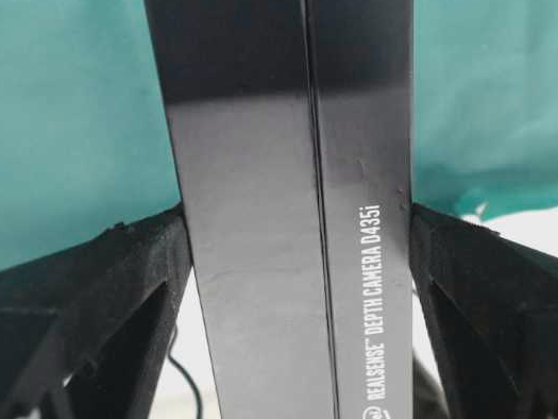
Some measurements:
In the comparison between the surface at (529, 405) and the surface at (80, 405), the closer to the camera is the surface at (529, 405).
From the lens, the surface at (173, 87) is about 0.140 metres away.
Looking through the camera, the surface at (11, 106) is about 0.458 metres away.
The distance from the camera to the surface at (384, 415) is 0.178 metres.
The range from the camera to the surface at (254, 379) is 0.173 metres.
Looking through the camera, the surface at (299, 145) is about 0.146 metres away.
